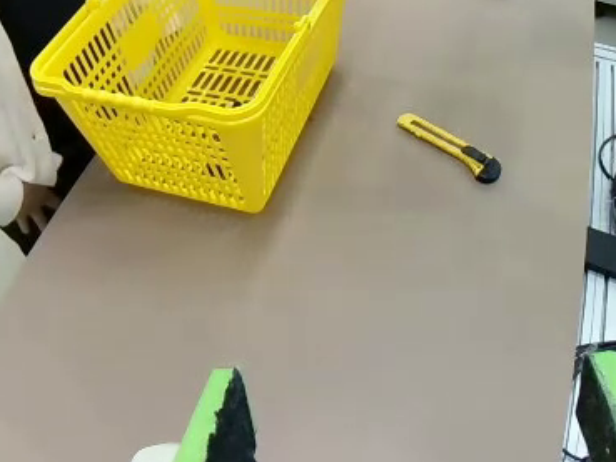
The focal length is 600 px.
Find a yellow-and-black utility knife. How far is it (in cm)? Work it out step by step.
Pixel: (486, 167)
Opposite edges: (398, 120), (498, 176)
Size in the image = sqrt((498 - 398)**2 + (176 - 120)**2) = 115 px
Actual size ~ 14.3 cm
Depth = focal length * actual size / size in the image = 600 * 14.3 / 115 = 74.6 cm
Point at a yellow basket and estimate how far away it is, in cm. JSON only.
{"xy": [189, 74], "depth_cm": 77.8}
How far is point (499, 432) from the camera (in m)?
0.507
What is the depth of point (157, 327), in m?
0.559
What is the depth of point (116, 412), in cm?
50.0
